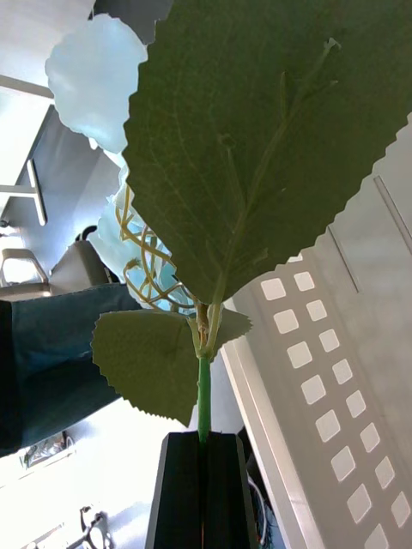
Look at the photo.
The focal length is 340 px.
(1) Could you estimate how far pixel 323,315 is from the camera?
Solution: approximately 27.6 centimeters
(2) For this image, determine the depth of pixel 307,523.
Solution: approximately 20.0 centimeters
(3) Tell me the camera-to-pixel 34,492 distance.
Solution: approximately 284.3 centimeters
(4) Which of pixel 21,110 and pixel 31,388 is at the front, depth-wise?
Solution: pixel 31,388
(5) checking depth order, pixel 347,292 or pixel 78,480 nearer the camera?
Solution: pixel 347,292
